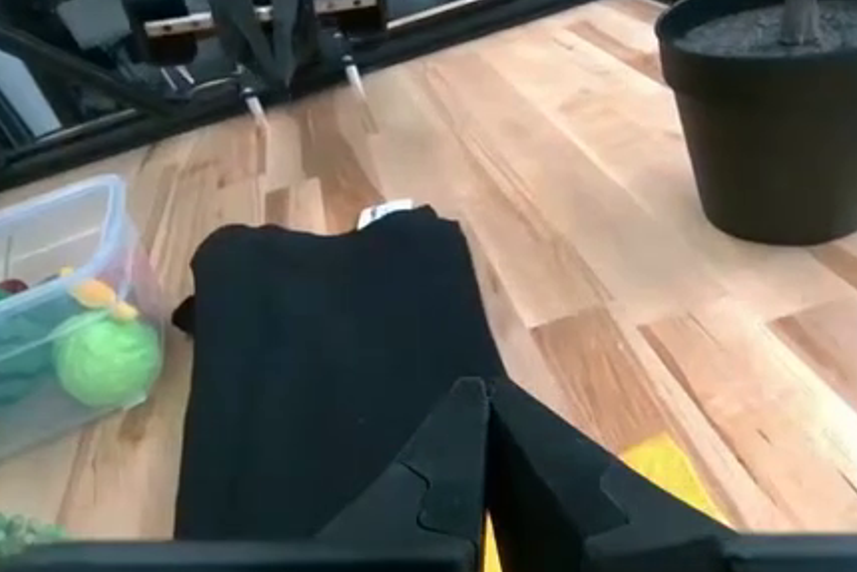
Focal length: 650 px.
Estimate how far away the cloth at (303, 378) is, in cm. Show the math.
True span ≈ 14.4 cm
Edge pixels: (191, 390), (498, 358)
Span in pixels = √((498 − 191)² + (390 − 358)²) = 309 px
Depth = focal length × true span ÷ span in pixels = 650 × 14.4 ÷ 309 = 30.3 cm
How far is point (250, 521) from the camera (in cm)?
24.7
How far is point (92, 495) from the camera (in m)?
0.29
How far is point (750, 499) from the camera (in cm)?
21.2
